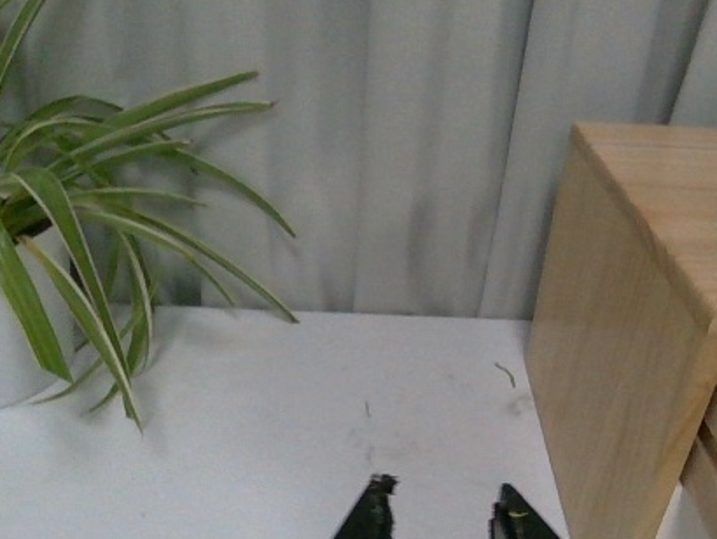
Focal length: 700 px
The z-distance from the camera to the plant @ [4, 186] is 433 millimetres.
The spot at [611, 525] has a depth from the camera of 360 millimetres.
From where the picture was taken, the spot at [529, 454] is about 504 millimetres away.
Taking the spot at [58, 464] as the reference, the spot at [424, 174] is farther away by 114 millimetres.
